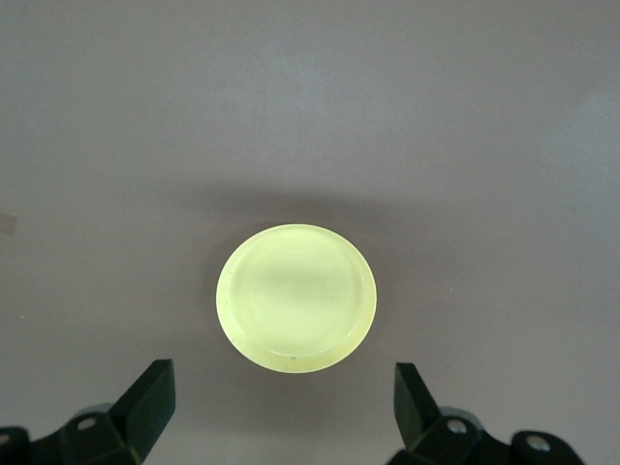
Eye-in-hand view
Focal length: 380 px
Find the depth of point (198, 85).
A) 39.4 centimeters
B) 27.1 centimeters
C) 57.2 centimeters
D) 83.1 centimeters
A)
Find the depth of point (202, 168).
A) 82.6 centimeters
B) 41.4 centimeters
B)
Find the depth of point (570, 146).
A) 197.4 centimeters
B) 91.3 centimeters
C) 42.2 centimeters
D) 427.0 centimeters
C)
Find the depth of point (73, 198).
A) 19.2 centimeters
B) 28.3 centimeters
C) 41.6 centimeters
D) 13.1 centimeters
C)
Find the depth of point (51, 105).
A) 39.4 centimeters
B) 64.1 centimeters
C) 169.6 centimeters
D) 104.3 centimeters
A)
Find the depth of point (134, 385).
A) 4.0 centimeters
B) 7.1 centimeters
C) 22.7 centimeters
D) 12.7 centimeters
D)
